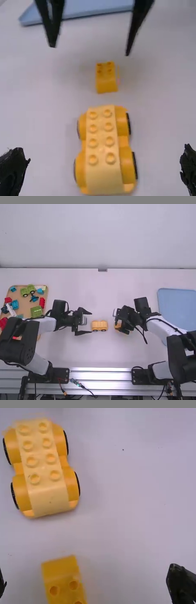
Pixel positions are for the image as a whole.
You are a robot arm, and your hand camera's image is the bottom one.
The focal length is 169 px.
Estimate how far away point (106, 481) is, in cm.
19.2
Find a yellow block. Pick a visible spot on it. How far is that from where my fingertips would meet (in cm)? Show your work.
Where the fingertips would meet: pixel (85, 574), depth ≈ 9.5 cm
Yellow block: pixel (64, 585), depth ≈ 13.6 cm
Forward = object depth − fingertip depth = 13.6 − 9.5 = 4.1 cm
Right of the fingertips ≈ -1.7 cm
Down from the fingertips ≈ 2.4 cm
Distance = √(forward² + right² + down²) = √(4.1² + (-1.7)² + 2.4²) = 5.0 cm
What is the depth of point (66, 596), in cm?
13.4
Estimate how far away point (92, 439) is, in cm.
20.3
